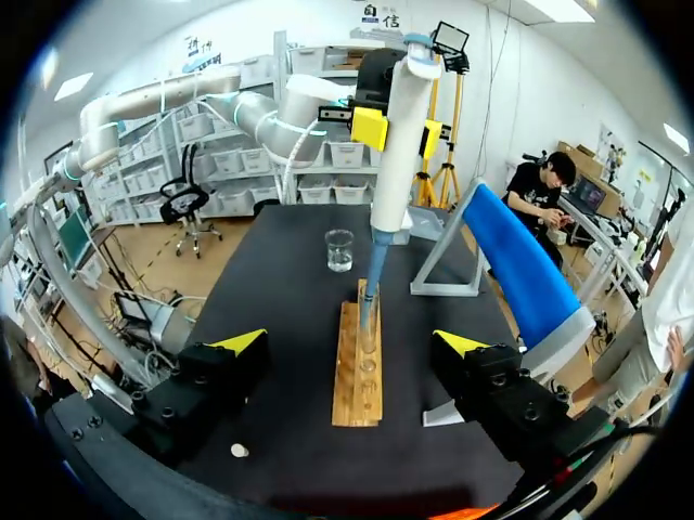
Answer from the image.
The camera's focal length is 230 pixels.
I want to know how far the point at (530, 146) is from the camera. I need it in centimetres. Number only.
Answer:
196.7
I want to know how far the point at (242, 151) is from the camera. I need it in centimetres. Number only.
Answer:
167.8
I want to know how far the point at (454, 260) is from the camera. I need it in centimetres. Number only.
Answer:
57.5
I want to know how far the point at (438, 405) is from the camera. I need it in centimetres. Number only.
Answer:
28.9
